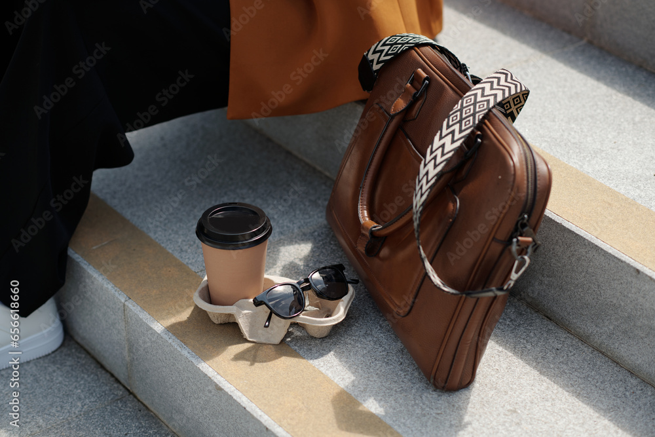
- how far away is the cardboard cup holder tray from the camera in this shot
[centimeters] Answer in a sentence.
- The camera is separated from the cardboard cup holder tray by 120.6 centimetres.
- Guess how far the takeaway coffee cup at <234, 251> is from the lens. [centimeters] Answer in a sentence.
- Measured from the camera, the takeaway coffee cup at <234, 251> is 117.1 centimetres away.
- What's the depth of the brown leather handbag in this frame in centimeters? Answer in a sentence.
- From where the picture was taken, the brown leather handbag is about 111.7 centimetres away.
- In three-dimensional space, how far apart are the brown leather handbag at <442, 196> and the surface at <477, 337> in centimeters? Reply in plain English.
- Straight-line distance, the brown leather handbag at <442, 196> to the surface at <477, 337>: 16.2 centimetres.
